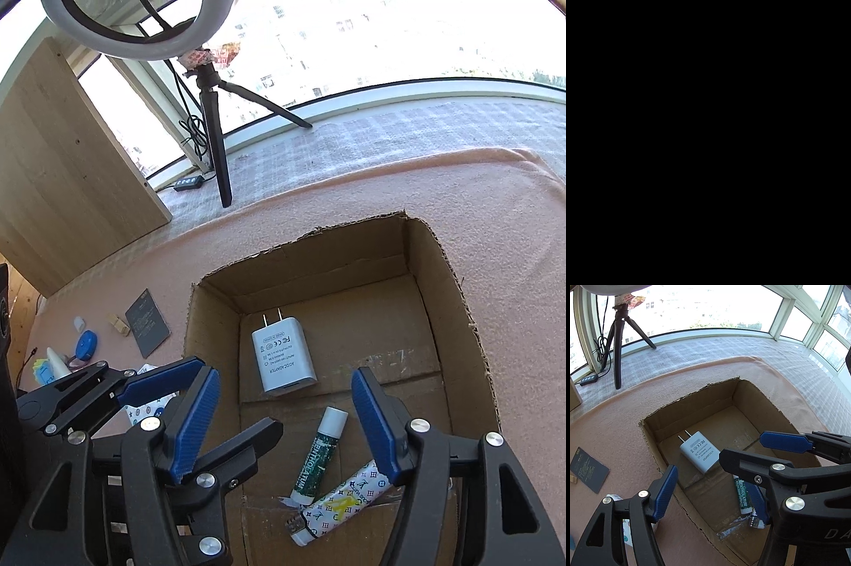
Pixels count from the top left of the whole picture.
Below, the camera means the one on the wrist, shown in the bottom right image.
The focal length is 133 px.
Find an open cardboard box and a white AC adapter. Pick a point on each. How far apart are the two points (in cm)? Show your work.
Open cardboard box: at (699, 406), depth: about 19.3 cm
White AC adapter: at (699, 451), depth: about 16.5 cm
Offset in the image plane: about 6.2 cm
Depth offset = 19.3 - 16.5 = 2.8 cm
Total distance = sqrt(offset in the image plane^2 + depth offset^2) = sqrt(6.2^2 + 2.8^2) = 6.8 cm
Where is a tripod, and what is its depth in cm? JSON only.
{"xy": [617, 350], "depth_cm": 18.9}
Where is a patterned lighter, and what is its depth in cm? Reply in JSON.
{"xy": [756, 522], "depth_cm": 14.0}
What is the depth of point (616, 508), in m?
0.059
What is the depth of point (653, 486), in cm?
8.1
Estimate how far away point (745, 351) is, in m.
0.408
